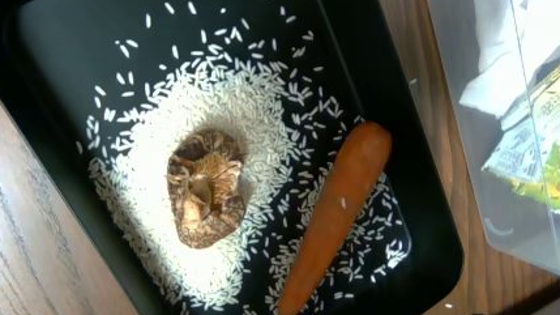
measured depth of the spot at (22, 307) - 221 millimeters
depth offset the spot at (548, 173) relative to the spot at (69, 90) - 44 millimeters
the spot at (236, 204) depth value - 236 millimeters
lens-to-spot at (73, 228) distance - 225 millimeters
